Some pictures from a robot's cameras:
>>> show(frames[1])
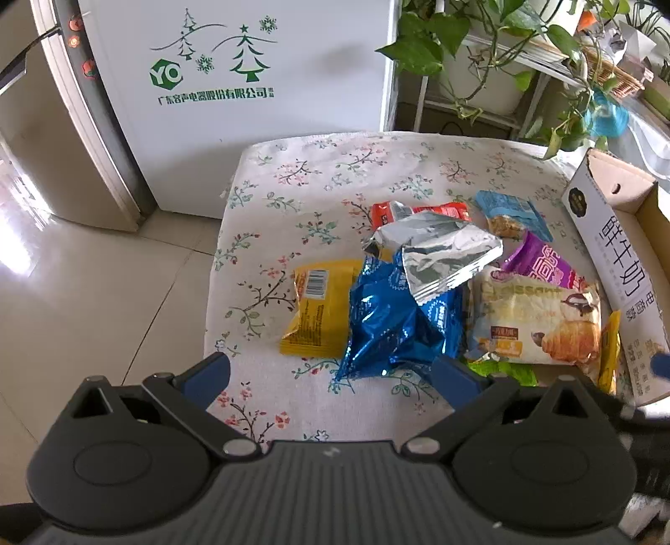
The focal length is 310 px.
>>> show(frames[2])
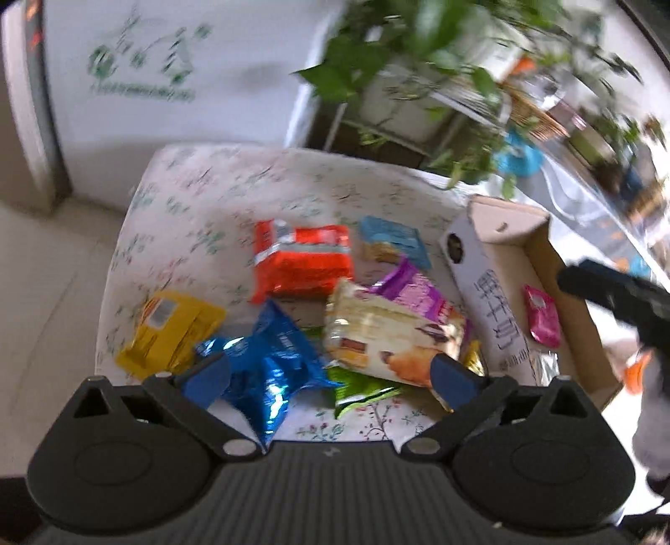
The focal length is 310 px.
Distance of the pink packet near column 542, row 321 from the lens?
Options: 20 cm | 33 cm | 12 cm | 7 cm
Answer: 33 cm
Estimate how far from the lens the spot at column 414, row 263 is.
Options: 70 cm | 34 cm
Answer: 34 cm
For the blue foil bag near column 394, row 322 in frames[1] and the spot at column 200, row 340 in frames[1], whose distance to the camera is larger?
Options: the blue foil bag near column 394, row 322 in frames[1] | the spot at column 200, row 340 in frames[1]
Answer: the spot at column 200, row 340 in frames[1]
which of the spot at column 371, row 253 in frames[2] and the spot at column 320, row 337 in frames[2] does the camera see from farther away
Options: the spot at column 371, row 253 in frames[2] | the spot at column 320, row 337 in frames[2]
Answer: the spot at column 371, row 253 in frames[2]
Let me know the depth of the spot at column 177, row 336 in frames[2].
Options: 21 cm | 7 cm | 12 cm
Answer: 21 cm
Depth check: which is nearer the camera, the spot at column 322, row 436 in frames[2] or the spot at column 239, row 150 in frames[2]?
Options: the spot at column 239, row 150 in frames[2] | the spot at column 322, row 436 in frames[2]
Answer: the spot at column 322, row 436 in frames[2]
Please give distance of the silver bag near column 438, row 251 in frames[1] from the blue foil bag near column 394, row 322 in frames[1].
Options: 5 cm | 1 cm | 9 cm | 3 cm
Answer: 5 cm
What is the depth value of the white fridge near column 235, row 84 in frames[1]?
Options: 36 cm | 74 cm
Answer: 36 cm
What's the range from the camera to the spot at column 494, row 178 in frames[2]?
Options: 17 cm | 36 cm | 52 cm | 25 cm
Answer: 52 cm
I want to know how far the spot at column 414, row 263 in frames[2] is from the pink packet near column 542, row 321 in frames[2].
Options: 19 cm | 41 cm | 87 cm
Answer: 19 cm
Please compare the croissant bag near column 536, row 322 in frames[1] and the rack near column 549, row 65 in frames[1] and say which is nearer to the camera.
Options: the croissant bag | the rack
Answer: the croissant bag
